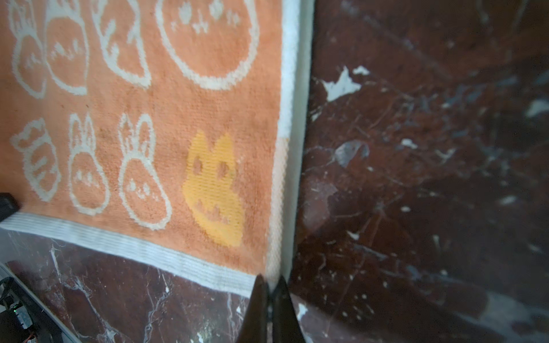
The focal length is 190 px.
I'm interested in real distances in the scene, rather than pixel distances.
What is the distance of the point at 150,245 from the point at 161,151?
0.226ft

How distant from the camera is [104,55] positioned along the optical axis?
0.384 ft

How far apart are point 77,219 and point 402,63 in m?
0.250

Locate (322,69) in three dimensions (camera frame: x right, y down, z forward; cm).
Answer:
(2.1, -3.6, 7.2)

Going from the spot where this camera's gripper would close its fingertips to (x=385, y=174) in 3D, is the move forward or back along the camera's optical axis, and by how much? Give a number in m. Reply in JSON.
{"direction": "back", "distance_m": 0.024}

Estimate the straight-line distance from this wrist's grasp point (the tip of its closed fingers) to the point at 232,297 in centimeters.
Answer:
3.7

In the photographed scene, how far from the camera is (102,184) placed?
143 millimetres

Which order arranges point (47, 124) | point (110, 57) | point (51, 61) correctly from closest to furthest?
point (110, 57), point (51, 61), point (47, 124)

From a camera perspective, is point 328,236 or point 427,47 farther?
point 328,236

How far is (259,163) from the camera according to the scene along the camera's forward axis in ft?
0.287

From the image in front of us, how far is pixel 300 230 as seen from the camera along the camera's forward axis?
89 millimetres

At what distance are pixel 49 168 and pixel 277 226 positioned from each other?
0.225m

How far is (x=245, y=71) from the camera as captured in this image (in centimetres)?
8.2

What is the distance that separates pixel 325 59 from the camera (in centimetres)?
7.1

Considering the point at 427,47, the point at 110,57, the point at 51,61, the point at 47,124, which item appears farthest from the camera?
the point at 47,124

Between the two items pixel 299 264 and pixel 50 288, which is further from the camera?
pixel 50 288

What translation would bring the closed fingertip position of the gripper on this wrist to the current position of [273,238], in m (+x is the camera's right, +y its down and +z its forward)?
(0.004, -0.021, -0.003)

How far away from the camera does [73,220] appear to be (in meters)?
0.174

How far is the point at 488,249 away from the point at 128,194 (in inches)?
7.11

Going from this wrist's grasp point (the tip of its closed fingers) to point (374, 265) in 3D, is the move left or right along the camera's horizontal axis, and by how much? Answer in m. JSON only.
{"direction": "right", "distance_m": 0.044}

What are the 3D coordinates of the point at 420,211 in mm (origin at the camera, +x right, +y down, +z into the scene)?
(54, 13, 68)

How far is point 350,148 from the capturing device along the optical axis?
0.242ft

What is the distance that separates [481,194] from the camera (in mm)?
60

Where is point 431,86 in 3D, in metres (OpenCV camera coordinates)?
(0.051, -0.025, 0.061)

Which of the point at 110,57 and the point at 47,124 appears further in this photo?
the point at 47,124

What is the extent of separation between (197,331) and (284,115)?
0.155 metres

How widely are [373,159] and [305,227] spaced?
0.039m
